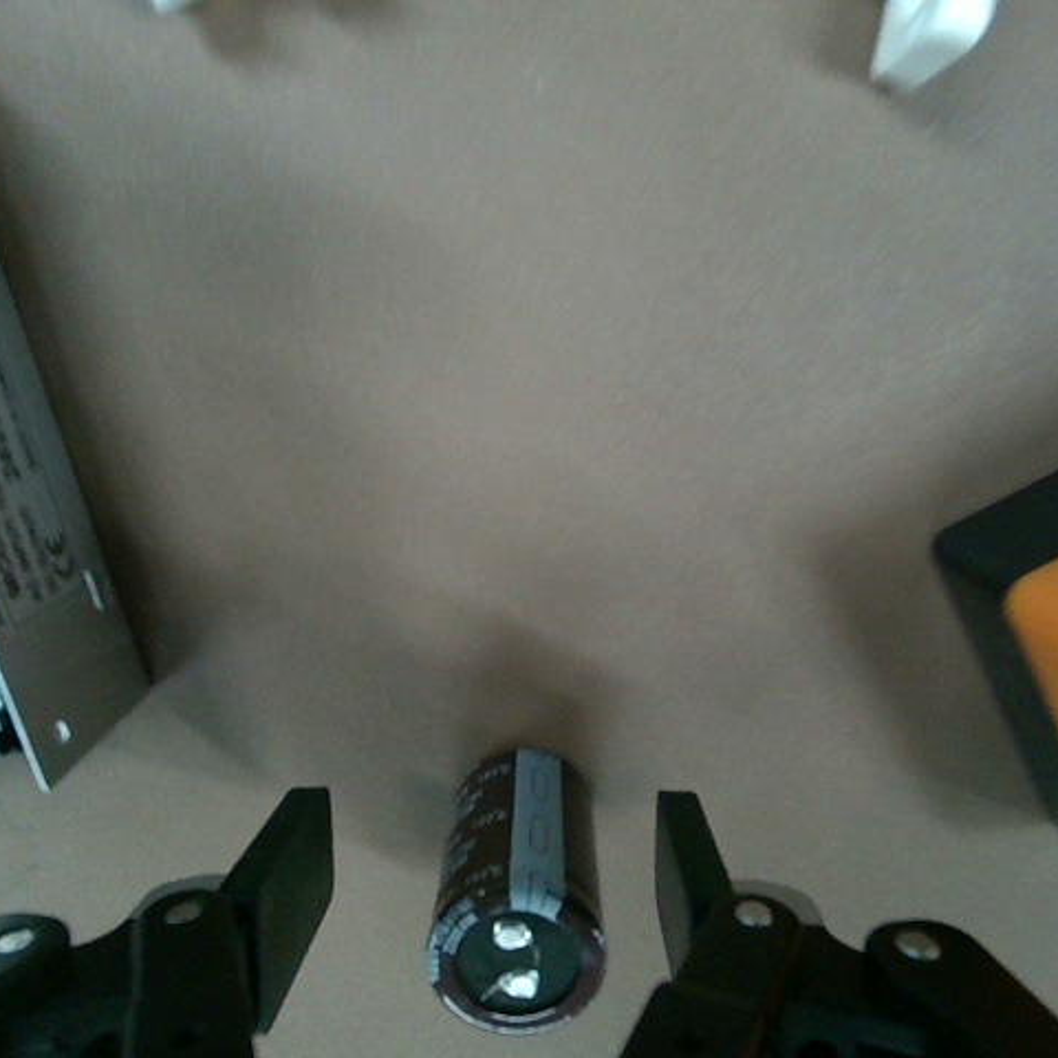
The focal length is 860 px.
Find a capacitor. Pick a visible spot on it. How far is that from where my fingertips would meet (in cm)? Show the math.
Where the fingertips would meet: pixel (491, 861), depth ≈ 16.4 cm
Capacitor: pixel (519, 909), depth ≈ 13.1 cm
Forward = object depth − fingertip depth = 13.1 − 16.4 = -3.3 cm
Right of the fingertips ≈ 0.6 cm
Down from the fingertips ≈ -0.5 cm
Straight-line distance = √(forward² + right² + down²) = √((-3.3)² + 0.6² + (-0.5)²) = 3.4 cm
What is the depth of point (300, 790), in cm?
15.5
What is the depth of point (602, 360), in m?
0.15
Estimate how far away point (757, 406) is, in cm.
15.7
